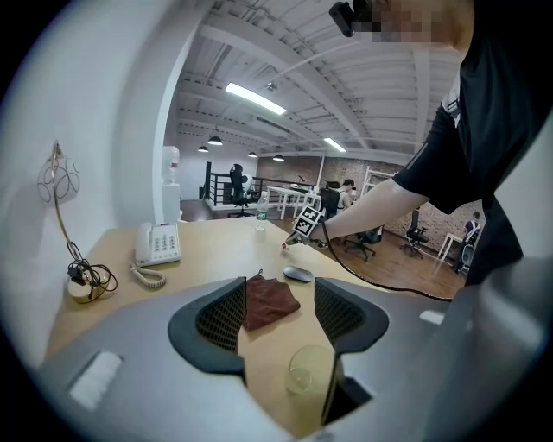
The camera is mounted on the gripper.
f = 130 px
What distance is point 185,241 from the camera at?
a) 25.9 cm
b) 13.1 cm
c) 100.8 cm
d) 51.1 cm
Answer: d)
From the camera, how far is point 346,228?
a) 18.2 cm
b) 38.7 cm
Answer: b)
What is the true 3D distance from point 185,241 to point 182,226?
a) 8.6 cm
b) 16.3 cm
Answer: b)
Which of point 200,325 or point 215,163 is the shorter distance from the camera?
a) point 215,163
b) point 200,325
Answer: b)
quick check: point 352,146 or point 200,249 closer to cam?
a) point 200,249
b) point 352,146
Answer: a)
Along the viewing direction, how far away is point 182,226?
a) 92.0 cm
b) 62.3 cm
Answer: b)
